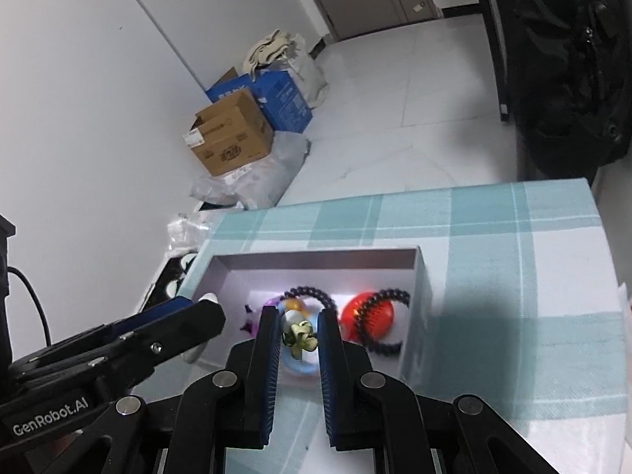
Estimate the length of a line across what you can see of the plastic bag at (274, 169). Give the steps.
Actual span ≈ 41.2 cm
Edge pixels: (216, 204), (308, 149)
Span in the image = √((308 - 216)² + (204 - 149)²) = 107 px
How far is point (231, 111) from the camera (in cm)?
100.5
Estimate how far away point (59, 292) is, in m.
0.758
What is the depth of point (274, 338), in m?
0.098
